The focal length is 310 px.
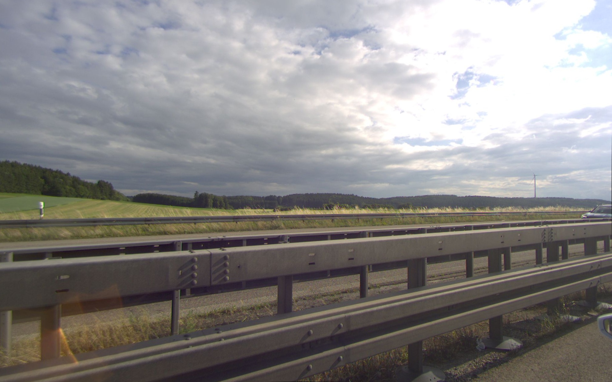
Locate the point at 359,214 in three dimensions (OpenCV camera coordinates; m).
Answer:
(3.27, 1.30, 20.11)

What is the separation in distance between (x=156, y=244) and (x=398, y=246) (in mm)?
7890

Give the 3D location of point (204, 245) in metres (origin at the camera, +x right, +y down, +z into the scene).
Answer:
(-3.29, 1.60, 9.92)

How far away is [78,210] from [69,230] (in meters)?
1.04

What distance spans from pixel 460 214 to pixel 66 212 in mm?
25440

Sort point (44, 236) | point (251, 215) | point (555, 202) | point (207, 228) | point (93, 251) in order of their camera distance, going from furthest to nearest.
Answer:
point (555, 202), point (251, 215), point (207, 228), point (44, 236), point (93, 251)

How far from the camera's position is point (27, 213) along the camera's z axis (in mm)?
12371

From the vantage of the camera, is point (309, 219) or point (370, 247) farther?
point (309, 219)

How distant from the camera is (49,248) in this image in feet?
29.8

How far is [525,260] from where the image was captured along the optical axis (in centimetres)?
874

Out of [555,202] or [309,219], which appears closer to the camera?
[309,219]

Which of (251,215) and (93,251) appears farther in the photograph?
(251,215)

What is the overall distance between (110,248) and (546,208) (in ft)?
124

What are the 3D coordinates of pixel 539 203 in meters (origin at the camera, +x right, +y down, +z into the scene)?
(25.16, 1.07, 34.12)

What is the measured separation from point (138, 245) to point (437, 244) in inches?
390

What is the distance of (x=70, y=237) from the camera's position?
38.2 ft

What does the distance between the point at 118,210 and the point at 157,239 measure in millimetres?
4682

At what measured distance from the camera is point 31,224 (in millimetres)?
11940

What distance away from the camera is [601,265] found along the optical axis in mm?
4295

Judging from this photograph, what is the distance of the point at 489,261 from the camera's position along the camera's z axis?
8.42 metres

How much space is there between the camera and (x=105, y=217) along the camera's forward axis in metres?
13.2

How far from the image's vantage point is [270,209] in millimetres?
17650

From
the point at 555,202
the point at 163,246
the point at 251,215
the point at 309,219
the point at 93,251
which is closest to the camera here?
the point at 93,251
